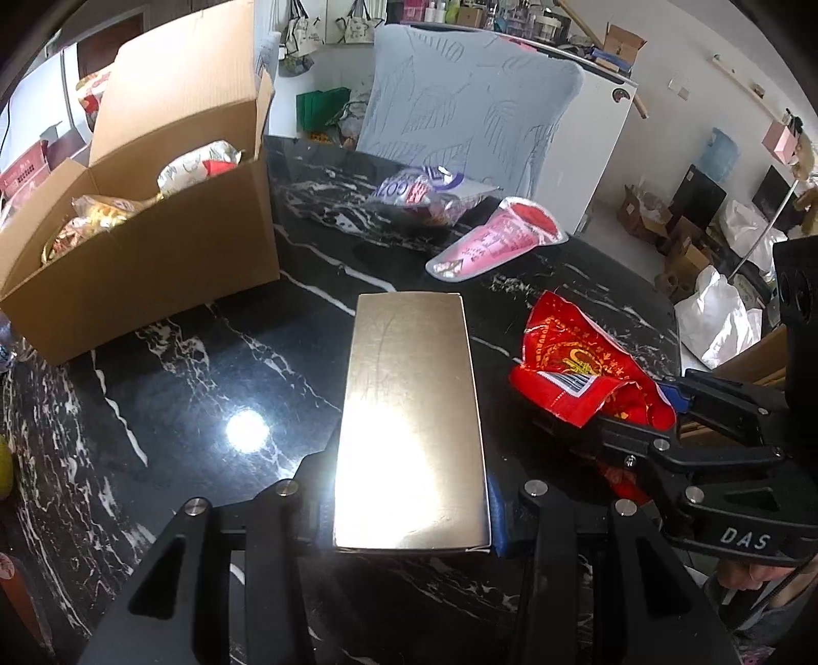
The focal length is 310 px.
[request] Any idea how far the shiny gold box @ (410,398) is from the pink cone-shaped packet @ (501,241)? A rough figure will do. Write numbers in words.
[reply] Seven inches
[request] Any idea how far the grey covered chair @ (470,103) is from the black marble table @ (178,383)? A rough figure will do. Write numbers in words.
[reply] Twenty-five inches
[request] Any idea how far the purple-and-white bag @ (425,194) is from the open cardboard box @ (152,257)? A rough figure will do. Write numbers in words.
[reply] Seven inches
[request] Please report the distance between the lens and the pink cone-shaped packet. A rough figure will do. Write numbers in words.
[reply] Nine inches
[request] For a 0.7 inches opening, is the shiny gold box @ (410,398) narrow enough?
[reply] No
